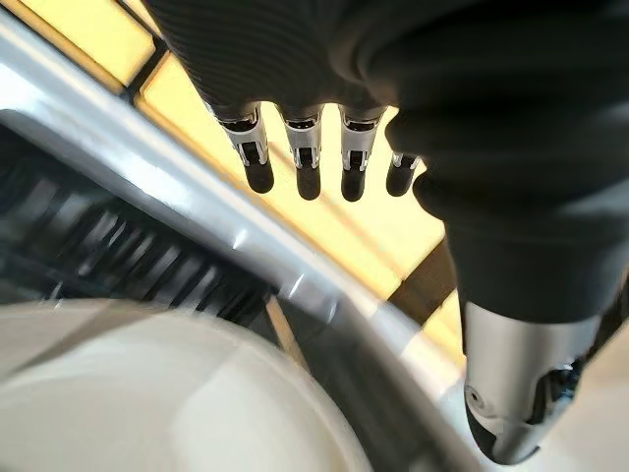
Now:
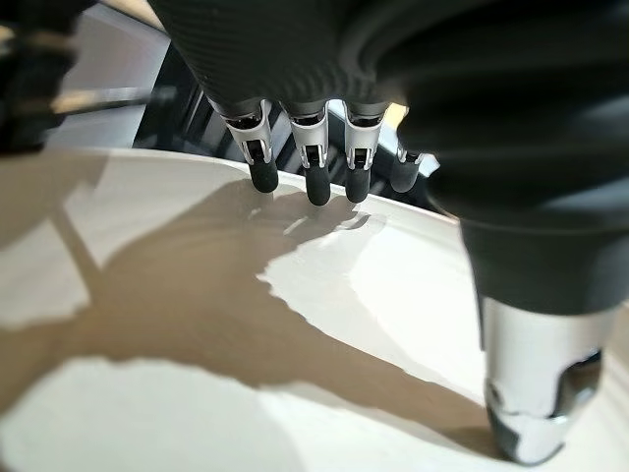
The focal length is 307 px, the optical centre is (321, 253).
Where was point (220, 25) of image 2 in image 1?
on the gripper
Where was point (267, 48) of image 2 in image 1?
on the gripper
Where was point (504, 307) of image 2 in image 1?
on the gripper
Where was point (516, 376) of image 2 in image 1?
on the gripper
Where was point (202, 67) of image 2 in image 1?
on the gripper
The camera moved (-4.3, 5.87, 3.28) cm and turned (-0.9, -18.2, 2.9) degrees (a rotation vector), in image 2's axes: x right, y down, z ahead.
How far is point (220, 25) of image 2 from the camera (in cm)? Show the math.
Match in image 1: it moves with the camera, so can't triangulate
Depth by eye ≈ 6.4 cm
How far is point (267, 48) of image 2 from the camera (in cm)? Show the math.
Match in image 1: it moves with the camera, so can't triangulate
Depth by eye ≈ 6.8 cm
